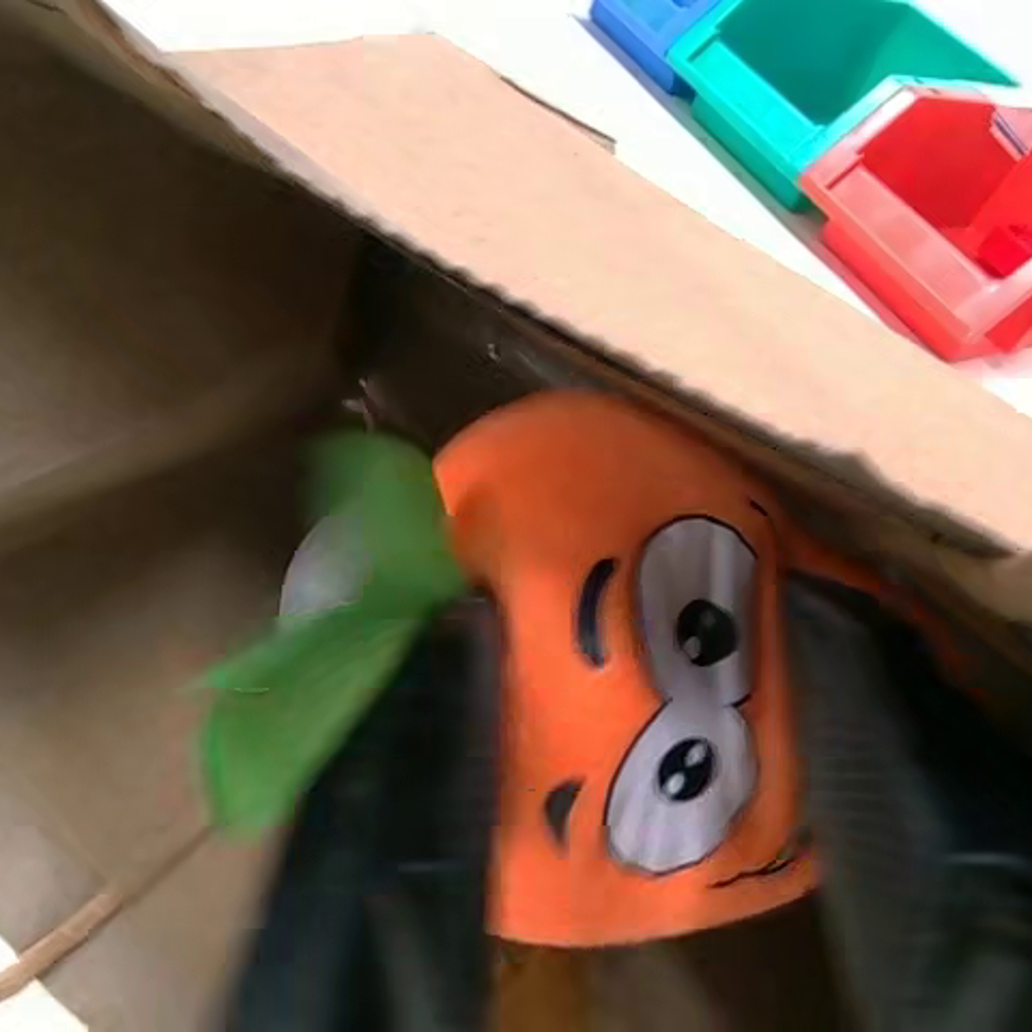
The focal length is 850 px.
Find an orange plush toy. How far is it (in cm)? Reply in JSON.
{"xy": [635, 667], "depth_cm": 9.7}
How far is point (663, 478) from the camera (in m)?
0.10
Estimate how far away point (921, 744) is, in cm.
6.5
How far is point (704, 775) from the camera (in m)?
0.10
